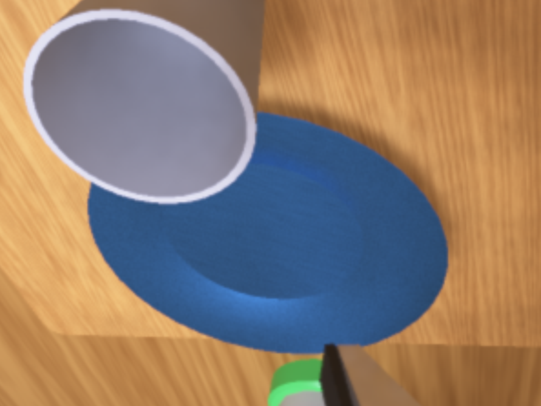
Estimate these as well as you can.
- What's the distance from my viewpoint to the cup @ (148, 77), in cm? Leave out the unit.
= 29.5
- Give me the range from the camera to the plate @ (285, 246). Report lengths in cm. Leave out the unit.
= 41.4
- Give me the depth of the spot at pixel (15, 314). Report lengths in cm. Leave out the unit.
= 54.3
